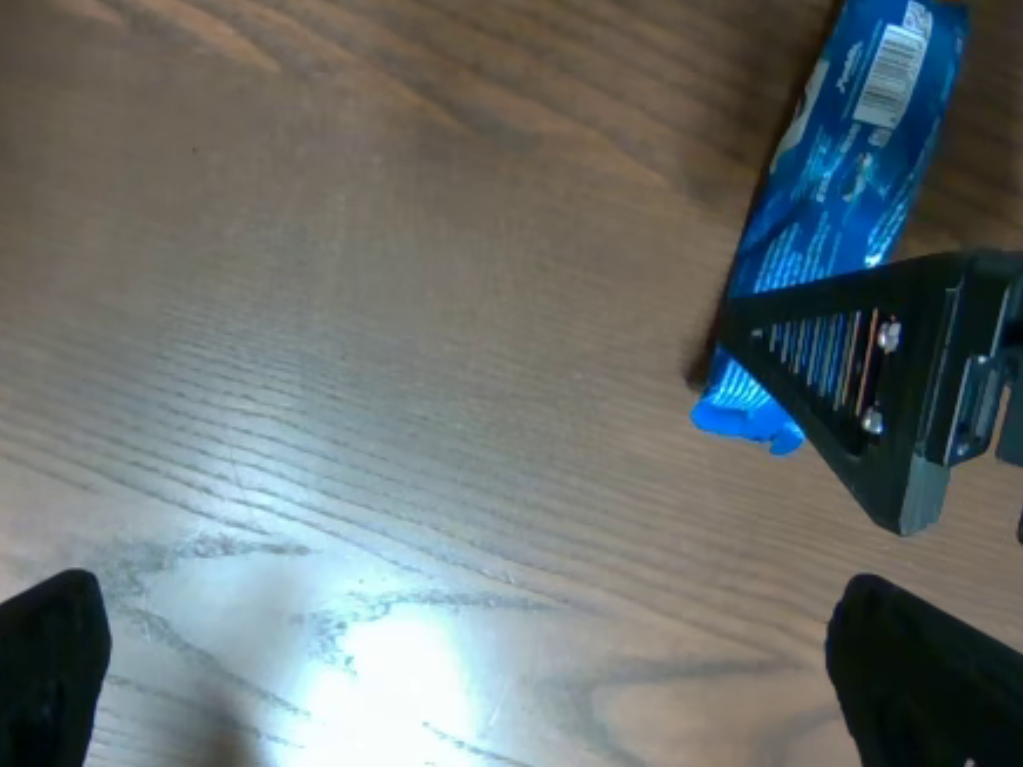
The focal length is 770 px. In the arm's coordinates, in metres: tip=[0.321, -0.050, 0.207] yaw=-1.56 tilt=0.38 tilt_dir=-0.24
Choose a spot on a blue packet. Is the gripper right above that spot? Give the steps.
Blue packet: pixel (857, 146)
Where the gripper would land: (410, 382)
Error right in the image ≈ 0.170 m
Error up in the image ≈ 0.095 m
Image right, in the arm's axes = (cos(yaw), sin(yaw)) = (cos(-1.56), sin(-1.56)) = (0.011, -1.000)
Image up, in the arm's axes = (-sin(yaw), cos(yaw)) = (1.000, 0.011)
Move = error right · image right + error up · image up = 0.170 · (0.011, -1.000) + 0.095 · (1.000, 0.011) = (0.097, -0.169) m
New position = tip + move = (0.321, -0.050) + (0.097, -0.169) = (0.418, -0.219) m
Distance to move = √(0.097² + (-0.169)²) = 0.195 m
Lined up (within 0.02 m)? 0.195 ≥ 0.02, so no
